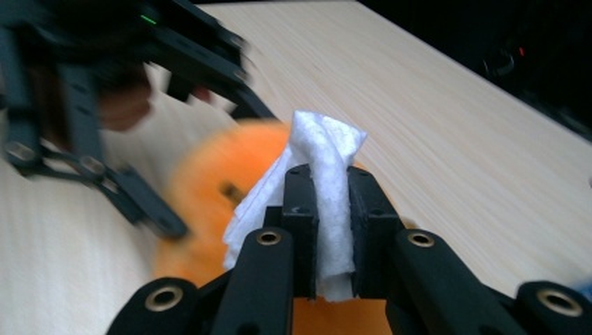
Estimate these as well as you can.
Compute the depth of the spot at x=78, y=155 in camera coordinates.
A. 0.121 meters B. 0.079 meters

A.

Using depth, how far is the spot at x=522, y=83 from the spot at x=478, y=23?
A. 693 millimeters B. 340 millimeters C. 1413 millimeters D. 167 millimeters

B.

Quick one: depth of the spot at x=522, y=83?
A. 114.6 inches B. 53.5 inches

B.

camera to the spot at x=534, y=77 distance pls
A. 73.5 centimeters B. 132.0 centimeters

B.

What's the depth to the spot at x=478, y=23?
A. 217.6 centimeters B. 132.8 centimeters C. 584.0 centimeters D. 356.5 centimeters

B.

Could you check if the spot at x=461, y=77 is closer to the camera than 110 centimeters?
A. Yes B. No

A.

